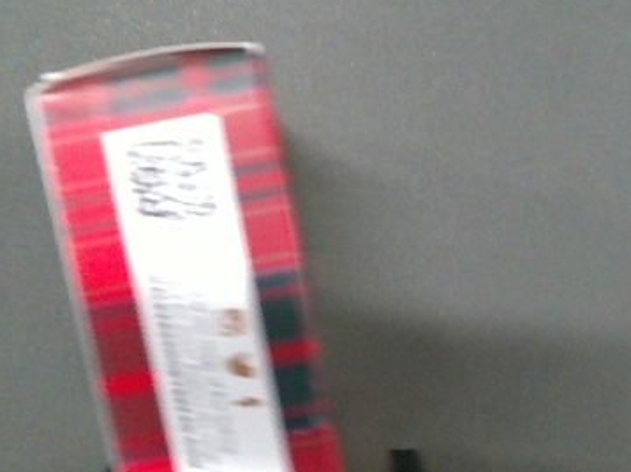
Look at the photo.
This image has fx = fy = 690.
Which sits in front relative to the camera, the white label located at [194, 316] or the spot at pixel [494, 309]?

white label located at [194, 316]

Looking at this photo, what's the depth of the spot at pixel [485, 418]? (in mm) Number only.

226

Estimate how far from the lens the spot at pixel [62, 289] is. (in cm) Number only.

21.8

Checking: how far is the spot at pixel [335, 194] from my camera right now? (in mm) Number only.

219

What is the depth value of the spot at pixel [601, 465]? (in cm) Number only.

22.9

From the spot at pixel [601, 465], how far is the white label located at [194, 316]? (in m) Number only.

0.171

